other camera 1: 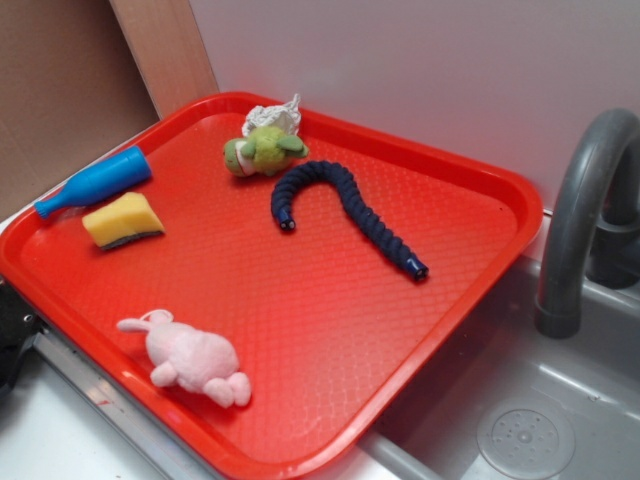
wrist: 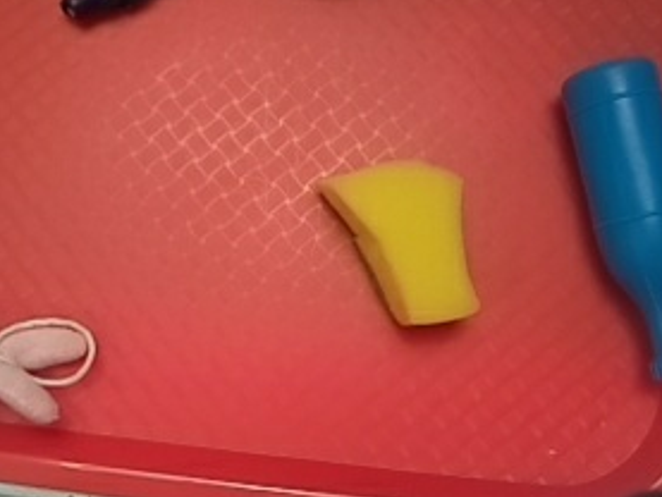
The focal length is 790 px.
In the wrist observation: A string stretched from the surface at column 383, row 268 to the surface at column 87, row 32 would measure 0.152 metres.
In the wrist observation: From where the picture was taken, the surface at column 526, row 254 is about 0.310 metres away.
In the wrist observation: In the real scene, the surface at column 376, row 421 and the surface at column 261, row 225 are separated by 0.087 metres, point to point.
